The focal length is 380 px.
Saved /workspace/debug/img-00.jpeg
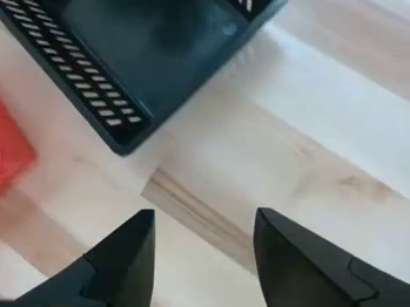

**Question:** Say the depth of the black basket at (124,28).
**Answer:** 24.3 centimeters

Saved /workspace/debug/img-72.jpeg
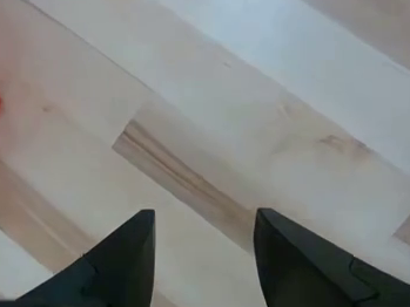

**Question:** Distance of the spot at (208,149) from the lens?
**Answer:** 22.3 centimeters

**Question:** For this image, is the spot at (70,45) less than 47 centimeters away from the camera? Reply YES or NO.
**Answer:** YES

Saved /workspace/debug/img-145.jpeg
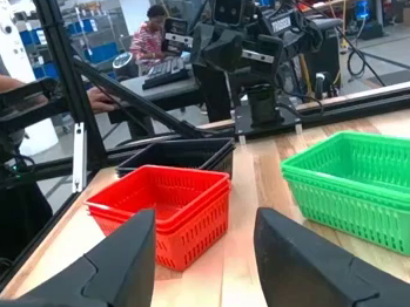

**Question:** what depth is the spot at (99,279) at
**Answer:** 6.3 centimeters

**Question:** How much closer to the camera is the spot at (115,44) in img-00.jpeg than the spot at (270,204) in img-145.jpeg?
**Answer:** 25.1 centimeters

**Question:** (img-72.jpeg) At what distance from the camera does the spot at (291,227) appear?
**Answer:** 9.2 centimeters

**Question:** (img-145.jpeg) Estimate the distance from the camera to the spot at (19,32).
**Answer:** 346.7 centimeters

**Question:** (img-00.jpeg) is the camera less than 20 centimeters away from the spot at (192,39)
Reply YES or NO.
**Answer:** NO

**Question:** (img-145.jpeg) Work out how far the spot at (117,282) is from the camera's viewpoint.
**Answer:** 6.3 centimeters

